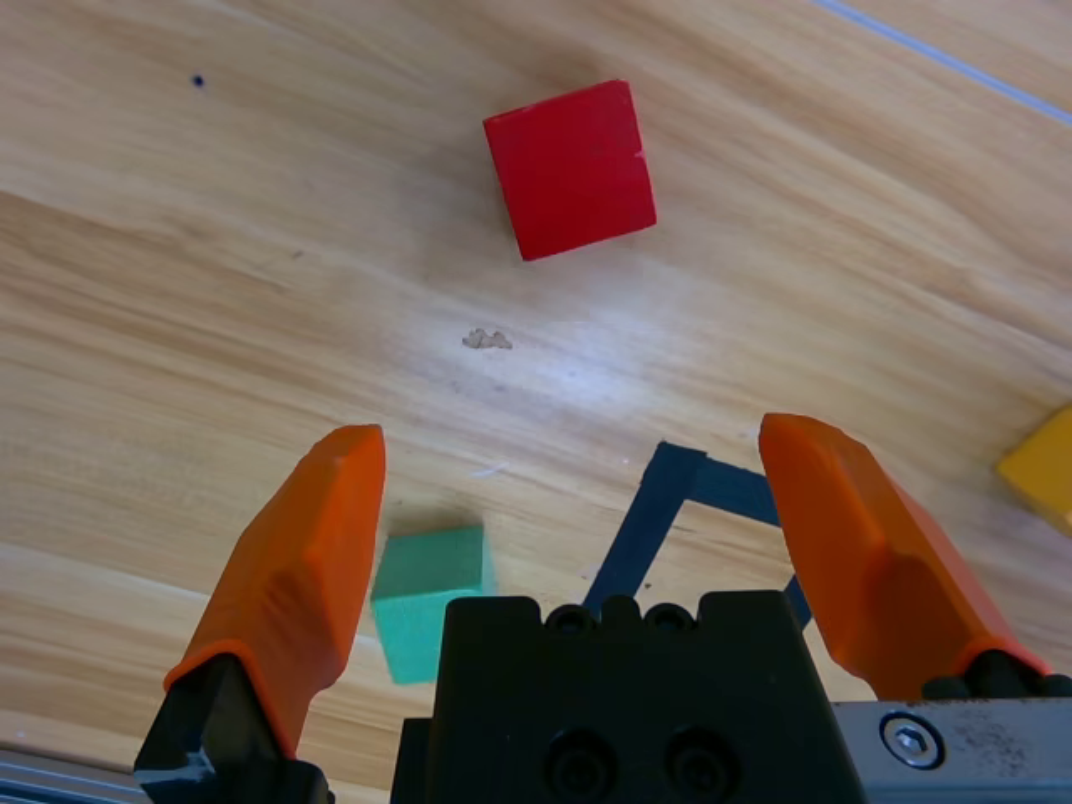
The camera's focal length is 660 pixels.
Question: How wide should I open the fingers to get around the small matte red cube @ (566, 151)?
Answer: About 1.5 inches across.

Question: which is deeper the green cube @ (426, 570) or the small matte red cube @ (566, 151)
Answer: The farther one is the green cube.

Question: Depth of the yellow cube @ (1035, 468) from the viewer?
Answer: Looks like 10.0 inches.

